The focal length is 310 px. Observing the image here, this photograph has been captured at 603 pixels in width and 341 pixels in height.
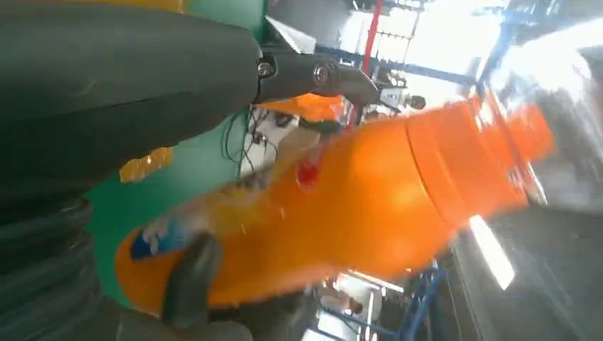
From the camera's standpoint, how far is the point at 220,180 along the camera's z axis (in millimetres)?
900

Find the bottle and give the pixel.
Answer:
(342, 206)
